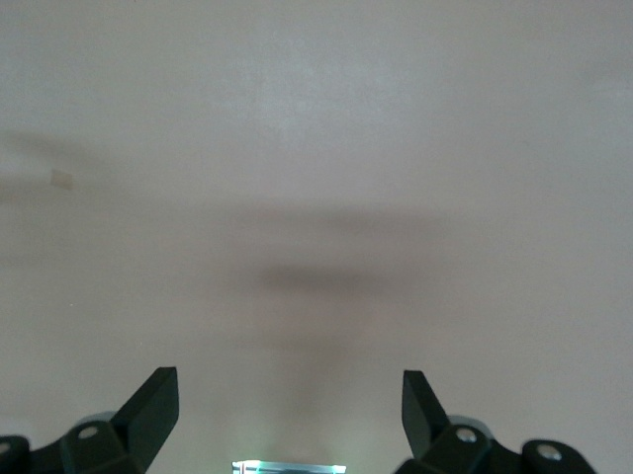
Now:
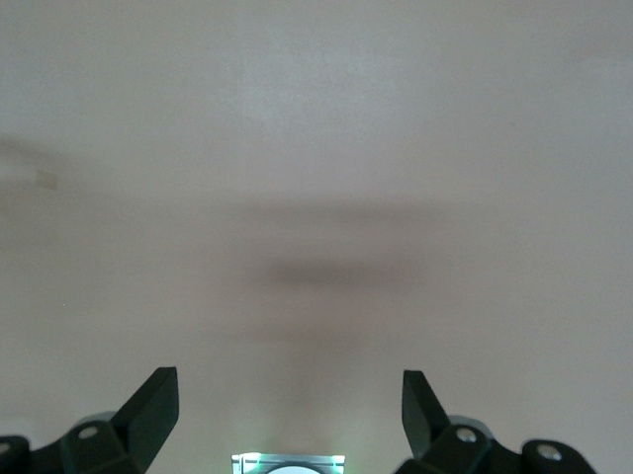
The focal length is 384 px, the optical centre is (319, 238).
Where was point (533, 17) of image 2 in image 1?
[549, 39]
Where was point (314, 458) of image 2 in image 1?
[314, 467]
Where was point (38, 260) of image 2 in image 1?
[48, 259]
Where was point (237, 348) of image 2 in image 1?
[244, 354]
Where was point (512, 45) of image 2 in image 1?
[528, 65]
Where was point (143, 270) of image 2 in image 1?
[154, 272]
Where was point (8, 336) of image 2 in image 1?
[14, 334]
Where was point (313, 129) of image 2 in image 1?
[329, 140]
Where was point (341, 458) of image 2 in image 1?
[342, 468]
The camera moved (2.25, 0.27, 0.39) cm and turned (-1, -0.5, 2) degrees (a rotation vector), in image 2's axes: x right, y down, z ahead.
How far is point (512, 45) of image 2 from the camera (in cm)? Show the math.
Same point in image 1: (528, 65)
Lens distortion: small
Without the rotation = (528, 65) rotated by (1, 0.5, -2) degrees = (528, 49)
Parallax in x = 528 - 512 = 16 px
Pixels from centre = 528 - 319 = 209 px
Depth = (focal length × move right - pixels from centre × move ahead) / parallax = (384 × 2.25 - 209 × 0.39) / 16 = (864 - 81.51) / 16 = 782.49 / 16 = 48.9 cm
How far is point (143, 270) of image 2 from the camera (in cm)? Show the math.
Same point in image 1: (154, 272)
Lens distortion: small
Without the rotation = (154, 272) rotated by (1, 0.5, -2) degrees = (159, 271)
Parallax in x = 159 - 143 = 16 px
Pixels from centre = 159 - 319 = -160 px
Depth = (focal length × move right - pixels from centre × move ahead) / parallax = (384 × 2.25 - (-160) × 0.39) / 16 = (864 - (-62.4)) / 16 = 926.4 / 16 = 57.9 cm
